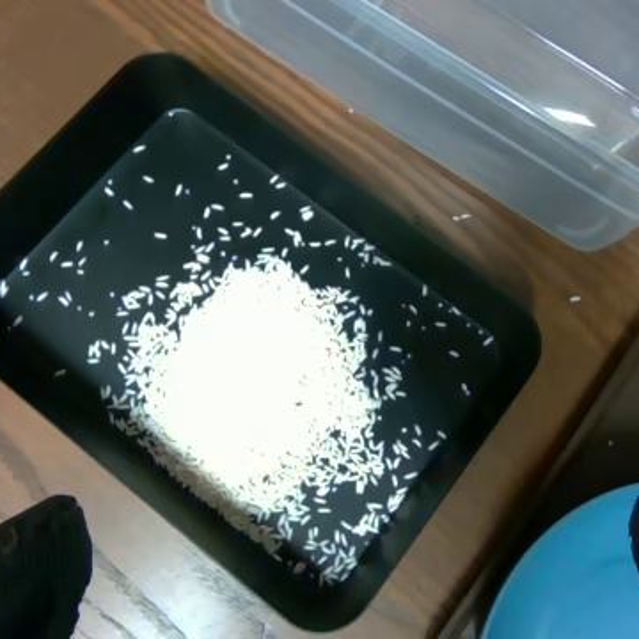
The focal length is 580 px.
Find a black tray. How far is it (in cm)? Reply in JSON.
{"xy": [162, 107], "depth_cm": 34.1}
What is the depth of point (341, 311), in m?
0.33
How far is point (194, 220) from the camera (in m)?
0.33
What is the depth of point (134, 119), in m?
0.33
